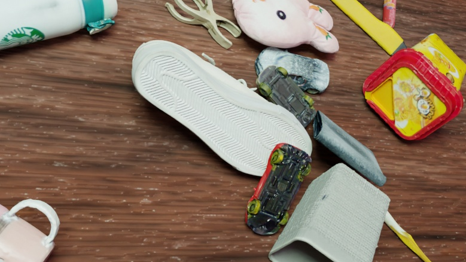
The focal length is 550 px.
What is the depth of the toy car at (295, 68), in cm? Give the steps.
Edges: (258, 55), (329, 82)
Actual size ≈ 10.2 cm
Apparent size = √((329 − 258)² + (82 − 55)²) = 76 px
Distance = focal length × actual size ÷ apparent size = 550 × 10.2 ÷ 76 = 73.8 cm
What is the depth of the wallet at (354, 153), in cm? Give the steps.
Edges: (313, 122), (386, 179)
Actual size ≈ 11.5 cm
Apparent size = √((386 − 313)² + (179 − 122)²) = 93 px
Distance = focal length × actual size ÷ apparent size = 550 × 11.5 ÷ 93 = 68.0 cm
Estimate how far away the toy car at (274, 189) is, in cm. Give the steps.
Edges: (296, 147), (258, 234)
Actual size ≈ 10.9 cm
Apparent size = √((296 − 258)² + (234 − 147)²) = 95 px
Distance = focal length × actual size ÷ apparent size = 550 × 10.9 ÷ 95 = 63.1 cm
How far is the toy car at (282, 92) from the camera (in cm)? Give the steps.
Edges: (259, 73), (316, 115)
Actual size ≈ 9.0 cm
Apparent size = √((316 − 259)² + (115 − 73)²) = 71 px
Distance = focal length × actual size ÷ apparent size = 550 × 9.0 ÷ 71 = 69.7 cm
